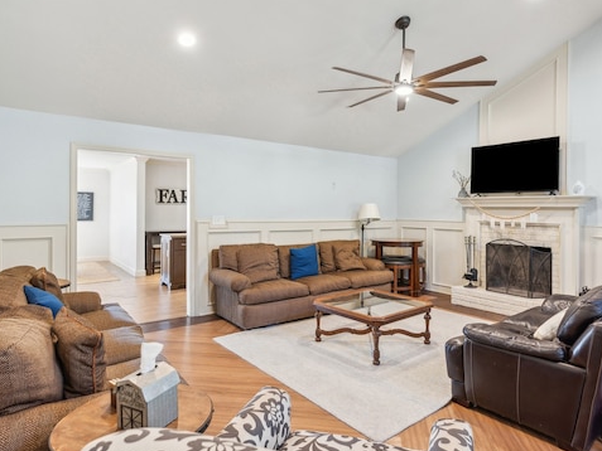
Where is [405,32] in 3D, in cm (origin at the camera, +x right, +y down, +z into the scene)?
(111, -204, 386)

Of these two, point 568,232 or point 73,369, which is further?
point 568,232

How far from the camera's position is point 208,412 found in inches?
58.1

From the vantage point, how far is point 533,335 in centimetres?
250

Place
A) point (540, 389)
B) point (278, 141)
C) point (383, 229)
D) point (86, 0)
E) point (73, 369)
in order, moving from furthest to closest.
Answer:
point (383, 229) → point (278, 141) → point (86, 0) → point (540, 389) → point (73, 369)

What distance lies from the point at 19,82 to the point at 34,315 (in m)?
2.75

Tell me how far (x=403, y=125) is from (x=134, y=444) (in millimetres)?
5623

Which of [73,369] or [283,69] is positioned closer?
[73,369]

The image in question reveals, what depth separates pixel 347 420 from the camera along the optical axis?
2503 mm

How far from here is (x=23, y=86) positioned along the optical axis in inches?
146

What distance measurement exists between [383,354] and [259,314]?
4.93 ft

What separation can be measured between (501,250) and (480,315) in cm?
109

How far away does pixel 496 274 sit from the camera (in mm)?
5367

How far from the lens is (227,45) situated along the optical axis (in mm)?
3617

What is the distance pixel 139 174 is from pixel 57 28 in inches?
203

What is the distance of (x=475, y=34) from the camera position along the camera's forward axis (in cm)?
408

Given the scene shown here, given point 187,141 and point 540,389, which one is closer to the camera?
point 540,389

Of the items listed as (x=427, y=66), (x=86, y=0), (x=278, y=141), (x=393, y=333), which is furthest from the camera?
(x=278, y=141)

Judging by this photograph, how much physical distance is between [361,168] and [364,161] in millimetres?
130

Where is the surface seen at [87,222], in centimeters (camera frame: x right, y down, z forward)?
(-560, -10, 1051)

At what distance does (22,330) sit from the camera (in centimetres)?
162

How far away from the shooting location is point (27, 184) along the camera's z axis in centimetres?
408

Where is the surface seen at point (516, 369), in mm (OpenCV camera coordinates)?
(1339, 893, 2292)
